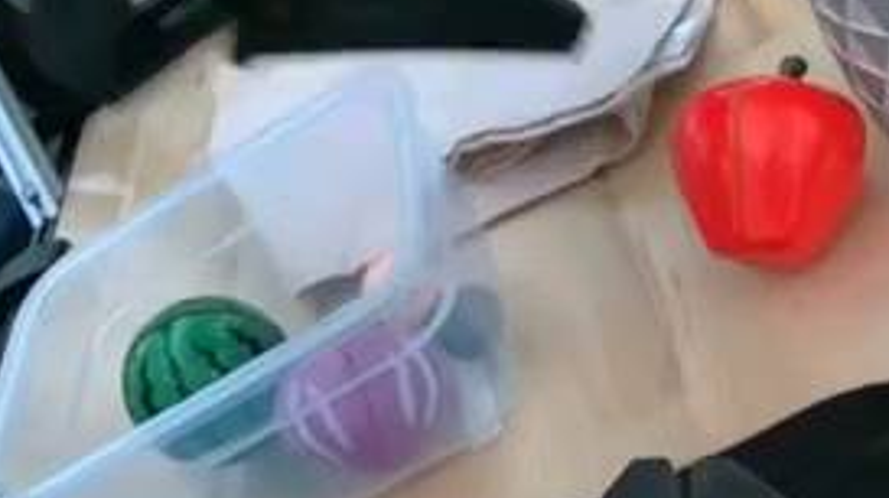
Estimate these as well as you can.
In the real world, how wide is the red toy apple?
Answer: To grasp the red toy apple, the gripper must open about 5.5 cm.
What is the distance between the camera and the red toy apple?
Answer: From where the picture was taken, the red toy apple is about 30.2 cm away.
Depth estimate for the magenta striped ball, please.
Answer: The camera is separated from the magenta striped ball by 30.4 cm.
Straight-line distance, the red toy apple at x=773, y=131 to the magenta striped ball at x=366, y=382?
Answer: The distance separating the red toy apple at x=773, y=131 and the magenta striped ball at x=366, y=382 is roughly 13.6 cm.
